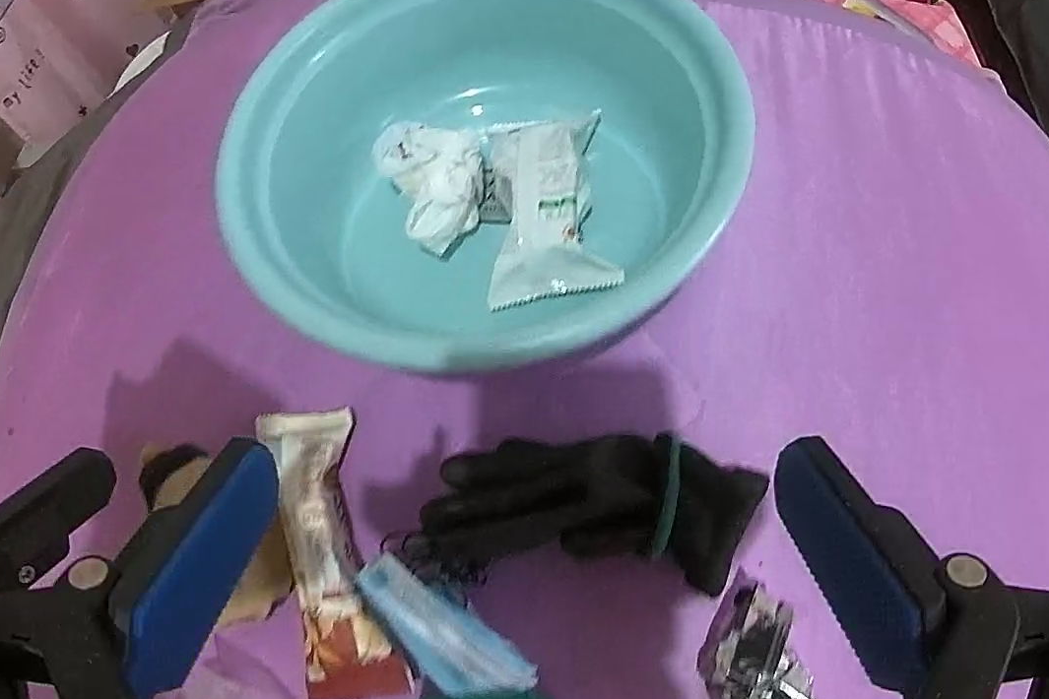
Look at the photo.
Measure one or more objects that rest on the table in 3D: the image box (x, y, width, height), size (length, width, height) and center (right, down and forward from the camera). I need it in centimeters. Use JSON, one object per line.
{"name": "blue face mask", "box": [356, 553, 182, 144], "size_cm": [8.2, 4.1, 4.9], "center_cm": [-3.4, 13.2, 25.5]}
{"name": "black glove", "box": [421, 433, 347, 164], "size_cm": [14.6, 6.6, 4.7], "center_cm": [3.0, 7.3, 26.8]}

